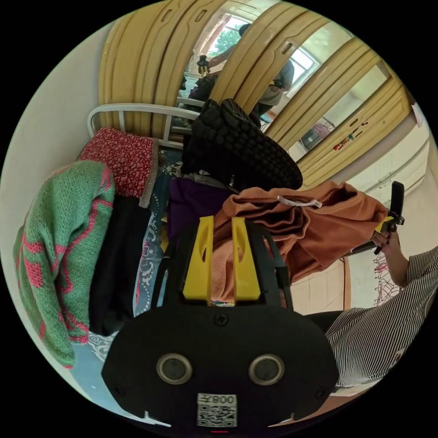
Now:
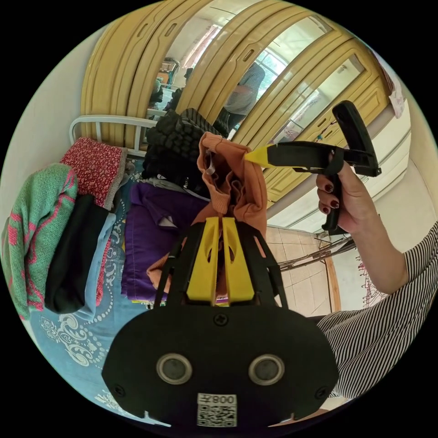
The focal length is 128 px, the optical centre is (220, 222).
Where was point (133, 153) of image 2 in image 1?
[163, 143]
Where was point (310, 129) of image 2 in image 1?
[343, 128]
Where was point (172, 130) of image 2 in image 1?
[223, 125]
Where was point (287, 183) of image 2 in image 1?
[314, 179]
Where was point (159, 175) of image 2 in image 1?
[201, 171]
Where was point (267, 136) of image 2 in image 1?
[300, 131]
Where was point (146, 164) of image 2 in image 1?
[187, 158]
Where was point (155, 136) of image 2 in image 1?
[203, 130]
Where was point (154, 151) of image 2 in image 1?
[199, 145]
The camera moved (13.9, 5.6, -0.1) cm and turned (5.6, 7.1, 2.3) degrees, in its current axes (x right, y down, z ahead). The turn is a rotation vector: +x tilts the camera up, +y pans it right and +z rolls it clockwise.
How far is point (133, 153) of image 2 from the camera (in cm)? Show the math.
Match in image 1: (163, 143)
Lens distortion: too large to triangulate
Estimated depth: about 76.7 cm
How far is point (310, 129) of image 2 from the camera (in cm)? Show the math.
Match in image 1: (343, 128)
Lens distortion: too large to triangulate
Estimated depth: about 87.7 cm
